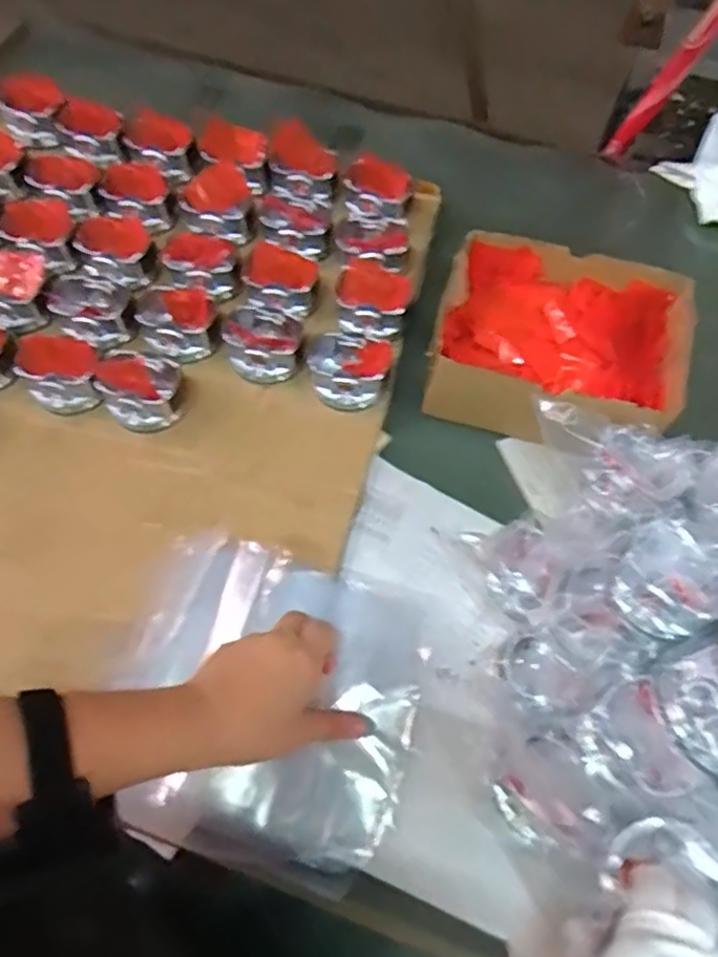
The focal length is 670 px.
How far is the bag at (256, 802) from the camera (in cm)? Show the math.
Endpoints: (311, 568), (215, 860)
Real size ≈ 22.8 cm
Apparent size = √((311 − 215)² + (860 − 568)²) = 307 px
Distance = focal length × real size ÷ apparent size = 670 × 22.8 ÷ 307 = 49.8 cm
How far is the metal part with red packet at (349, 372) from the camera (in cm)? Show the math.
Endpoints: (305, 361), (394, 361)
Real size ≈ 8.0 cm
Apparent size = 394 − 305 = 89 px
Distance = focal length × real size ÷ apparent size = 670 × 8.0 ÷ 89 = 60.2 cm
